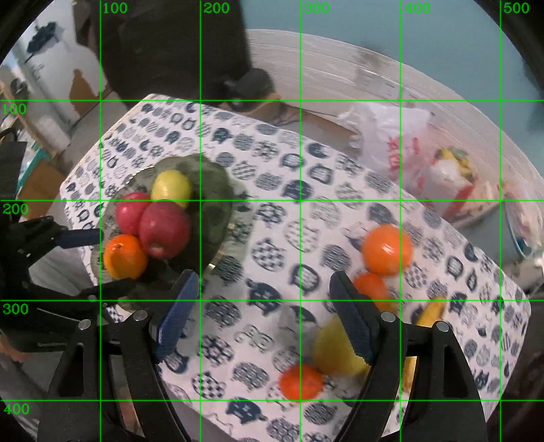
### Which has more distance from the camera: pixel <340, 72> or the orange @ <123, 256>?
pixel <340, 72>

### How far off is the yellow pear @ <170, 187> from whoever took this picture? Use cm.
27.1 centimetres

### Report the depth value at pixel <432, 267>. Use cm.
21.8 centimetres

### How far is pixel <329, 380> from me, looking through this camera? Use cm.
18.8 centimetres

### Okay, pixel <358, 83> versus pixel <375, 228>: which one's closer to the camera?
pixel <375, 228>

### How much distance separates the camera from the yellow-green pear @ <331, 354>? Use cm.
15.9 centimetres

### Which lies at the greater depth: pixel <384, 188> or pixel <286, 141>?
pixel <286, 141>

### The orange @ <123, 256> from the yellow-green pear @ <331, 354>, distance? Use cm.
26.5 centimetres

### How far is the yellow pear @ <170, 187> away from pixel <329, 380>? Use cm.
32.8 centimetres

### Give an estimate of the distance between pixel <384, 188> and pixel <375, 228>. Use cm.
8.3 centimetres

